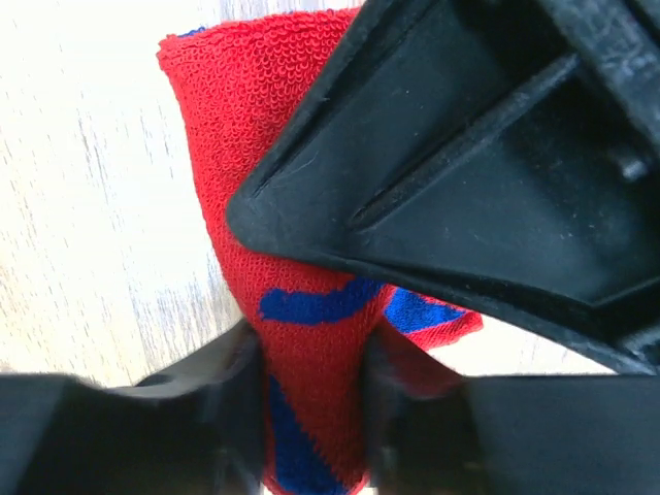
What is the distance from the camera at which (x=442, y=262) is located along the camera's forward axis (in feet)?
0.241

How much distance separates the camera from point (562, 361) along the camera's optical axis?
18.7 centimetres

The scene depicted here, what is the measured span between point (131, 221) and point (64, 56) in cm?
5.2

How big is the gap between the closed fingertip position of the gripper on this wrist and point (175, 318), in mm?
53

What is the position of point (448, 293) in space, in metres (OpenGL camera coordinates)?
(0.021, -0.008, -0.073)

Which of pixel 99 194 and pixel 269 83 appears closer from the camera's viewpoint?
pixel 269 83

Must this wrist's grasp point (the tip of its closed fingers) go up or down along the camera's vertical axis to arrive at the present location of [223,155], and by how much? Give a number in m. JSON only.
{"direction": "up", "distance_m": 0.040}

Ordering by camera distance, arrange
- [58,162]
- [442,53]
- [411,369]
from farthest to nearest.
[58,162], [411,369], [442,53]

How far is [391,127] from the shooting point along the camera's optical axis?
0.219ft

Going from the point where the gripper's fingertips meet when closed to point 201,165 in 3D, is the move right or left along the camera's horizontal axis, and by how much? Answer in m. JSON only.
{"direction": "left", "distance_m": 0.024}

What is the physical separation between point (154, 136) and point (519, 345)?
16.8 cm

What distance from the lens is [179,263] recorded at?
14.4 cm

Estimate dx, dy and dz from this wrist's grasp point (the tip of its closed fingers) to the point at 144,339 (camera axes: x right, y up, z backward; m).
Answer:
(-0.065, -0.014, -0.003)

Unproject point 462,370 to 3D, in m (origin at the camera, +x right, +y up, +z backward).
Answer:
(0.058, -0.053, -0.180)

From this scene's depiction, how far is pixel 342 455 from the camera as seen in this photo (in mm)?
104

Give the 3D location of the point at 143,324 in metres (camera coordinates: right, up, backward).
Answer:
(-0.069, -0.027, -0.150)

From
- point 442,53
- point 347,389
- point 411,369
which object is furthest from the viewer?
point 347,389

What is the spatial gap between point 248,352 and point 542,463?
0.071m

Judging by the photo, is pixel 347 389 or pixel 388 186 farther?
pixel 347 389

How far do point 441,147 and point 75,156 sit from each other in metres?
0.117

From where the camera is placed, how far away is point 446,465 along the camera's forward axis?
3.7 cm

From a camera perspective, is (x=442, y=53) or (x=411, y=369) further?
(x=411, y=369)

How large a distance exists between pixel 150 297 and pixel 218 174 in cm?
7.7

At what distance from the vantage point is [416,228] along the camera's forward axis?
72mm

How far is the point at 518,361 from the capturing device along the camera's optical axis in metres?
0.183

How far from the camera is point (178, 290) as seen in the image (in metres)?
0.147

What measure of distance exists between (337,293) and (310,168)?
3.2cm
